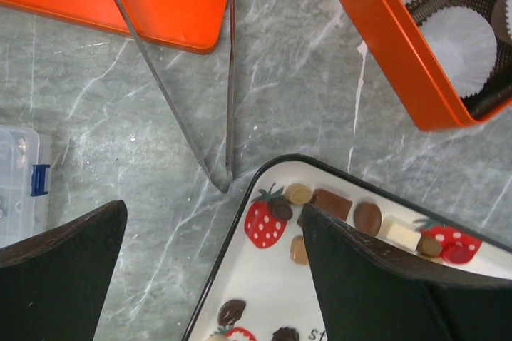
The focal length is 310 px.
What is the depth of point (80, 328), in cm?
10.5
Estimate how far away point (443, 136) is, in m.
0.319
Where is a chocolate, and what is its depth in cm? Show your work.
Pixel: (367, 213)
Edges: (354, 219), (381, 219)
Size in the image = 381 - 354 = 27 px
Physical size ≈ 2.5 cm
Distance = focal length · physical size / size in the image = 310 · 2.5 / 27 = 28.7 cm
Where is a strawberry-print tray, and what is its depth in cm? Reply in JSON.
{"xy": [258, 278], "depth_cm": 30.7}
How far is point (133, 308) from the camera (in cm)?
30.2
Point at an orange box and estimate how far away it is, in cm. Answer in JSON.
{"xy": [382, 19], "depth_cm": 26.9}
